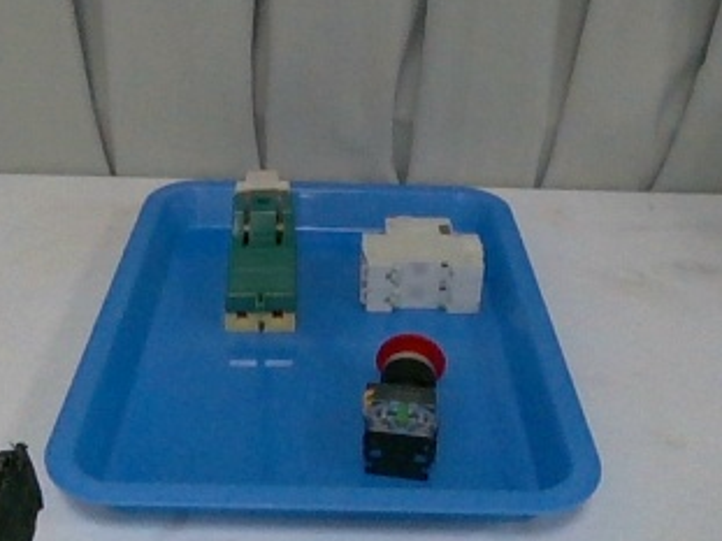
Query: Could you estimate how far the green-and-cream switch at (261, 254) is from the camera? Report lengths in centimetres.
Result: 59.1 centimetres
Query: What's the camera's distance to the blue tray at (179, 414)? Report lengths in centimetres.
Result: 51.1 centimetres
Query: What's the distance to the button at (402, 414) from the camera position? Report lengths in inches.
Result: 18.3 inches
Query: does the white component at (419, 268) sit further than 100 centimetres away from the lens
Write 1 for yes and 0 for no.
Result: 0
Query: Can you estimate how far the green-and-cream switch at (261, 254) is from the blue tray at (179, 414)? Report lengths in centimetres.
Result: 12.6 centimetres
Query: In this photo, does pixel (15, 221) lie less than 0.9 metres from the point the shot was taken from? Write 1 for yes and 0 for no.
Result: 1
